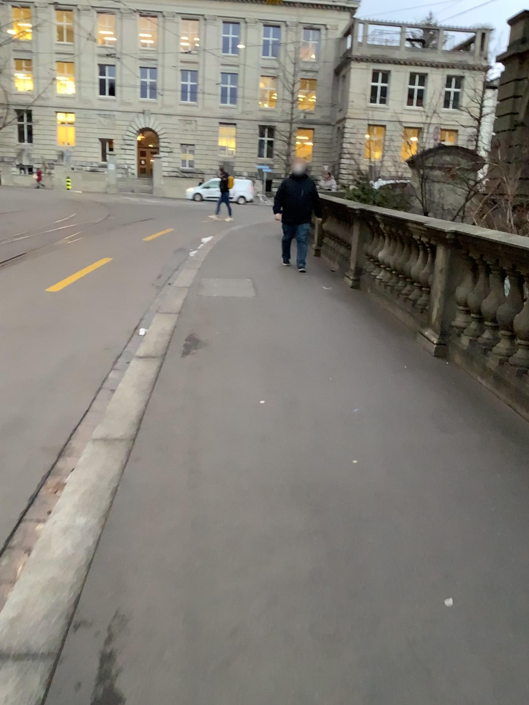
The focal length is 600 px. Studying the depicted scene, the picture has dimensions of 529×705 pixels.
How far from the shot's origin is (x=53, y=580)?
2.19 m

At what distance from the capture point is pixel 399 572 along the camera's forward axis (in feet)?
7.43

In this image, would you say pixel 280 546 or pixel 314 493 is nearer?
pixel 280 546

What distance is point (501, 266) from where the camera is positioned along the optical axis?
13.7 feet

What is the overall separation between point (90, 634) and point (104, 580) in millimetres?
260

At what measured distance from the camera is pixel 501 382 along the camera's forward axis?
3980 millimetres

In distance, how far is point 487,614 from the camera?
2062 millimetres

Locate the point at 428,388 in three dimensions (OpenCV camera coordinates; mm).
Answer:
(1143, 249, 4192)

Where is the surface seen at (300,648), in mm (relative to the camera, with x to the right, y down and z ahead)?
(112, 928, 1887)

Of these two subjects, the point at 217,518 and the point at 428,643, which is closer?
the point at 428,643

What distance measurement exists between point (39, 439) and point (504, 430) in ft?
8.95

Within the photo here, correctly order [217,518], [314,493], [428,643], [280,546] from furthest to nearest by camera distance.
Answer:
[314,493]
[217,518]
[280,546]
[428,643]

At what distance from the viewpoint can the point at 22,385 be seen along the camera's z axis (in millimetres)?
4329

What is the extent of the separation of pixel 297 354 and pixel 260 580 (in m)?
2.82

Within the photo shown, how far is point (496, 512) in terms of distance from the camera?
2673mm

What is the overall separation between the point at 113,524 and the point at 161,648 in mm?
758

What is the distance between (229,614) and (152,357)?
9.83ft

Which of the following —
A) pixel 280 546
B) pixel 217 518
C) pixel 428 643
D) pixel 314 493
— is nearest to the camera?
pixel 428 643

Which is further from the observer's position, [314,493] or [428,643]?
[314,493]

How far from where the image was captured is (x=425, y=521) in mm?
2595

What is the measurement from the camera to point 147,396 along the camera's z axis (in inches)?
156

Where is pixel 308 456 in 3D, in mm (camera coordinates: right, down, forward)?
(233, 545, 3158)

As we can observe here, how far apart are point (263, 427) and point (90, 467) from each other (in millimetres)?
1004
